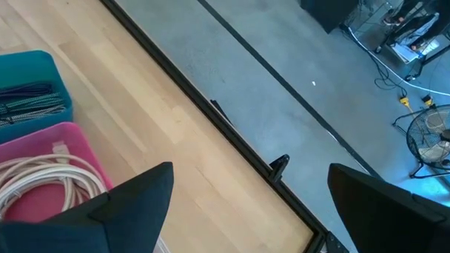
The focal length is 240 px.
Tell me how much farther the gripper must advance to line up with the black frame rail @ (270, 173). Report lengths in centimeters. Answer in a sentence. The along-axis distance from the fingertips to the black frame rail @ (270, 173) works out to 36.7cm.
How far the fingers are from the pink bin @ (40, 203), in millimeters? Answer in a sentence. The distance from the fingertips to the pink bin @ (40, 203) is 402mm.
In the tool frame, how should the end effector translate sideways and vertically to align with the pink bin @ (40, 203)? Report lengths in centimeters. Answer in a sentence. The alignment correction needed for the pink bin @ (40, 203) in the tool frame is 30.0cm to the left and 17.4cm down.
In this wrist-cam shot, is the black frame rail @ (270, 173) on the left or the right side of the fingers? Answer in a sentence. To center on the black frame rail @ (270, 173), the arm must translate right.
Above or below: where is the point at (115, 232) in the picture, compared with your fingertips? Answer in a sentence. In the picture, the point at (115, 232) is below the fingertips.
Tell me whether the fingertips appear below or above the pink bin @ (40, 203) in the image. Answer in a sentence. In the image, the fingertips are above the pink bin @ (40, 203).
